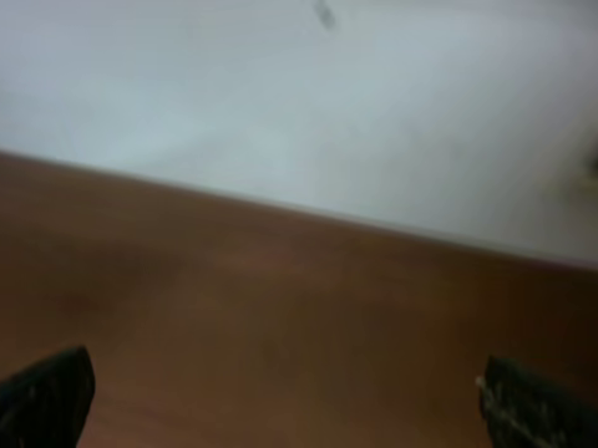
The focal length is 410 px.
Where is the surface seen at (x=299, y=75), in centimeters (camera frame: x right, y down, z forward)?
(0.1, -19.7, 53.3)

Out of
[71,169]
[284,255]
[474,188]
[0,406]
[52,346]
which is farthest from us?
[71,169]

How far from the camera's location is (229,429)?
0.481m

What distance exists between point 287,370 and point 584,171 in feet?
1.574

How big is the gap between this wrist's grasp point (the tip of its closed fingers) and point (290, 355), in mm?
478

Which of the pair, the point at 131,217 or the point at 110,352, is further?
the point at 131,217

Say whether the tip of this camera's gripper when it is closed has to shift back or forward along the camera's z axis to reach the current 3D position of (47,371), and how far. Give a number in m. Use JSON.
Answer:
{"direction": "back", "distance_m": 0.019}

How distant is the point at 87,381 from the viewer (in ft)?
0.301

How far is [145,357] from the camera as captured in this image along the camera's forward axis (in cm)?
53.3

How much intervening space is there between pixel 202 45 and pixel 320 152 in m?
0.223

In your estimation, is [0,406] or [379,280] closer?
[0,406]

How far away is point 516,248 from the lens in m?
0.675

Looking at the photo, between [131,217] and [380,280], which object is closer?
[380,280]

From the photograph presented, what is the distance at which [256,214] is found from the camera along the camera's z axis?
0.718 meters

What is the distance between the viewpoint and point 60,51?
0.585m

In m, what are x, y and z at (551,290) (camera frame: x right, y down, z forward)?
(0.406, 0.107, 0.654)

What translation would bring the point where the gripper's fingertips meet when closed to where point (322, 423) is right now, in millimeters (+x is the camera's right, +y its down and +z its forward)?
(30, 210, 400)

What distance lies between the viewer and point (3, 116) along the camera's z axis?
70.9 cm

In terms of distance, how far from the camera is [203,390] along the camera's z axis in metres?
0.510

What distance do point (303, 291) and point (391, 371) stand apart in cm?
16.9

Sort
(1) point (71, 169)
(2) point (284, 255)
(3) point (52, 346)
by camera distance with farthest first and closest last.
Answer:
1. (1) point (71, 169)
2. (2) point (284, 255)
3. (3) point (52, 346)

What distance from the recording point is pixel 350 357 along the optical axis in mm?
554

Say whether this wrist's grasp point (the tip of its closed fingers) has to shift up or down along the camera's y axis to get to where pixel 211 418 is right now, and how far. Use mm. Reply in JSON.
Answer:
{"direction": "down", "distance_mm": 203}

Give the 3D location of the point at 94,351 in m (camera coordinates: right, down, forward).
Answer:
(-0.274, 0.171, 0.532)

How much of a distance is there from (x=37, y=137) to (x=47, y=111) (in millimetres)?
81

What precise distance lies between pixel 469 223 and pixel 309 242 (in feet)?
0.857

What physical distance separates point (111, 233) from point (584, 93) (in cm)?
69.6
